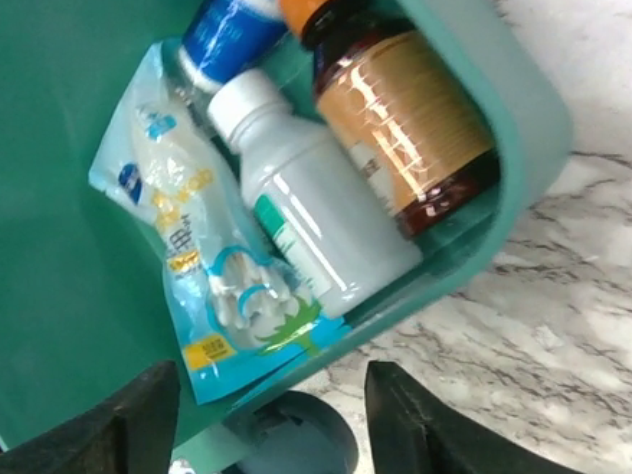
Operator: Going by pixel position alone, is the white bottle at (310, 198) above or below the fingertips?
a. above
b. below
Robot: a. above
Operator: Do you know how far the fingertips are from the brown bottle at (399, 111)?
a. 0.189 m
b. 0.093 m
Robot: b. 0.093 m
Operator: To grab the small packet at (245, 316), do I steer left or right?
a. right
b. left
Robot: b. left
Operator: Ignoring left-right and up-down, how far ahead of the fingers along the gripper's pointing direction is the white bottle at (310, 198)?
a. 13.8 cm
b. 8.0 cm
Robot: b. 8.0 cm
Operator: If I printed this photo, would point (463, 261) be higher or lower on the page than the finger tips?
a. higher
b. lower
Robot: a. higher
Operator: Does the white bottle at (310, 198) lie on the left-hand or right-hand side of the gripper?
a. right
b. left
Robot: a. right
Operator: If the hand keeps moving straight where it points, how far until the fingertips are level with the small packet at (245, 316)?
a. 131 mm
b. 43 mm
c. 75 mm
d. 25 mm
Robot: c. 75 mm
